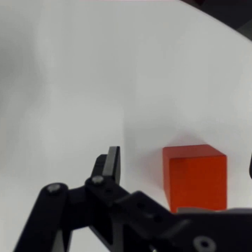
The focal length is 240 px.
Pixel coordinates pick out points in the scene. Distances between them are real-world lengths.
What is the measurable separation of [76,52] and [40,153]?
0.111 metres

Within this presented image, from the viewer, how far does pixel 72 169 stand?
25.7cm

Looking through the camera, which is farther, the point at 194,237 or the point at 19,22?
the point at 19,22

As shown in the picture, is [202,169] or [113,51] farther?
[113,51]

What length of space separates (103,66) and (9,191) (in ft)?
0.542

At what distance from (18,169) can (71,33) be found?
0.494 feet

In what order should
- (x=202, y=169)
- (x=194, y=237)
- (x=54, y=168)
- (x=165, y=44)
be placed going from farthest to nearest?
(x=54, y=168) → (x=165, y=44) → (x=202, y=169) → (x=194, y=237)

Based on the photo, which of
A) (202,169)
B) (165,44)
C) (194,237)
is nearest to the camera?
(194,237)

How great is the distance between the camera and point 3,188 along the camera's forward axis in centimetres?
26.2

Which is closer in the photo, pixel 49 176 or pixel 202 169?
pixel 202 169

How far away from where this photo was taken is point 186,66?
239mm

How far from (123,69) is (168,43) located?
5.2 cm

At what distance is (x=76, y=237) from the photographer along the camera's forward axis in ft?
0.874

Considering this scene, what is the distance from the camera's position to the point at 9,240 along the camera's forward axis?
0.269 meters

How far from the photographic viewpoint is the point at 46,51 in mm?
243

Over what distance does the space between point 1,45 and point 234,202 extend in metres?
0.292

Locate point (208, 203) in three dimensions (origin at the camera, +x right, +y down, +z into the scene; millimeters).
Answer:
(71, 67, 205)

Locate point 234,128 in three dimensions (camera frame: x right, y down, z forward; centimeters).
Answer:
(11.3, 0.3, 24.5)

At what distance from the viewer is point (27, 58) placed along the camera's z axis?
9.61 inches

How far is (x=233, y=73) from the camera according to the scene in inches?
9.36

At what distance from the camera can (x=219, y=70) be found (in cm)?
23.8

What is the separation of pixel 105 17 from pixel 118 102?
83mm

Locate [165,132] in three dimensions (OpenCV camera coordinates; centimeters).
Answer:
(4.1, 0.7, 24.8)
